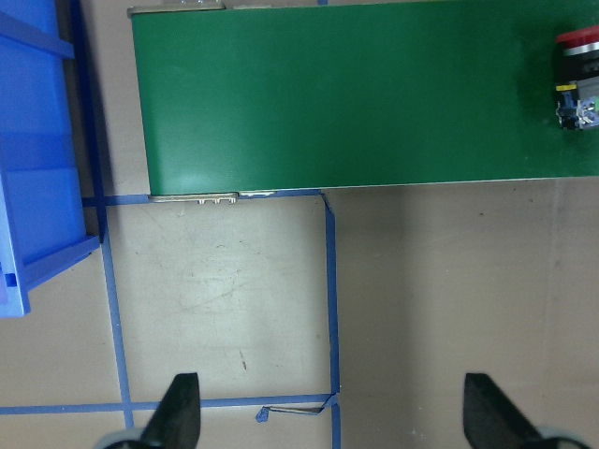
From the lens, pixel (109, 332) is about 48.2 cm away.
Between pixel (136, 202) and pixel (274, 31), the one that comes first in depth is pixel (274, 31).
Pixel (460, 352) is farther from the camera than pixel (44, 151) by 10.5 cm.
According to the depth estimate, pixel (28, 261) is 35.3 cm from the camera.
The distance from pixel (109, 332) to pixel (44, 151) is 20.9 cm.
